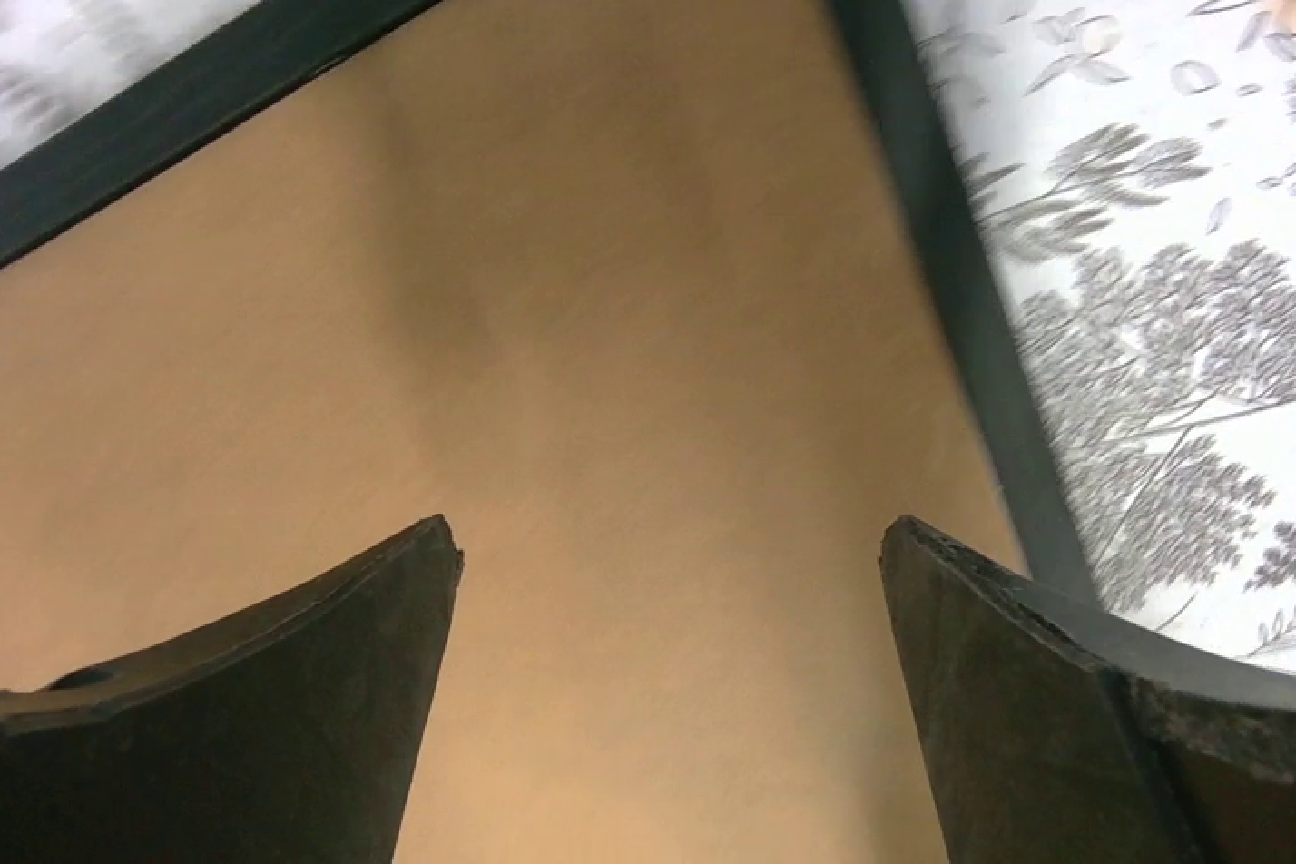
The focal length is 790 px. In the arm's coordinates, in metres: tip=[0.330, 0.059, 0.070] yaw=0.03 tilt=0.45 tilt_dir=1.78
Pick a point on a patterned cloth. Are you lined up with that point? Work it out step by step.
Patterned cloth: at (15, 60)
Spot straight below the gripper: (691, 403)
Offset right in the picture ≈ -0.161 m
Offset up in the picture ≈ 0.085 m
Picture right, in the arm's axes = (cos(yaw), sin(yaw)) = (cos(0.03), sin(0.03)) = (1.000, 0.030)
Picture up, in the arm's axes = (-sin(yaw), cos(yaw)) = (-0.030, 1.000)
Move = offset right * picture right + offset up * picture up = -0.161 * (1.000, 0.030) + 0.085 * (-0.030, 1.000) = (-0.164, 0.080) m
Target = tip + move = (0.330, 0.059) + (-0.164, 0.080) = (0.166, 0.139) m
Distance to move = sqrt((-0.164)^2 + 0.080^2) = 0.182 m
Lined up (within 0.02 m)? 0.182 >= 0.02, so no
